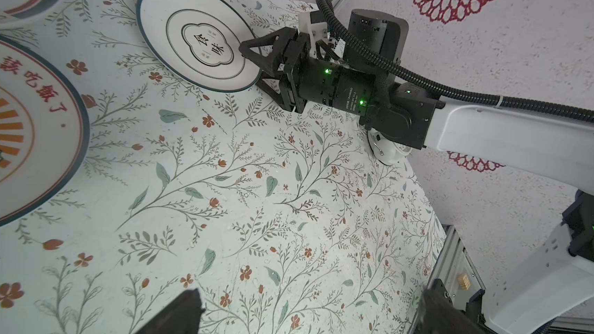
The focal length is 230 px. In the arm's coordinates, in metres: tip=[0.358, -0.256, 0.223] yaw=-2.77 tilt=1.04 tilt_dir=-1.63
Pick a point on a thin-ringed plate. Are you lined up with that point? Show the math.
Thin-ringed plate: pixel (193, 29)
Spot straight below the gripper: (188, 293)
Error right in the image ≈ -0.062 m (as if seen from straight overhead; perspective puts the point's pixel right of the landing spot)
Error up in the image ≈ 0.346 m
Image right, in the arm's axes = (cos(yaw), sin(yaw)) = (cos(-2.77), sin(-2.77)) = (-0.932, -0.363)
Image up, in the arm's axes = (-sin(yaw), cos(yaw)) = (0.363, -0.932)
Move = error right × image right + error up × image up = -0.062 × (-0.932, -0.363) + 0.346 × (0.363, -0.932) = (0.183, -0.300) m
Target = tip + move = (0.358, -0.256) + (0.183, -0.300) = (0.541, -0.556) m
Length of the move = √(0.183² + (-0.300)²) = 0.351 m
Lined up (within 0.02 m)? 0.351 ≥ 0.02, so no
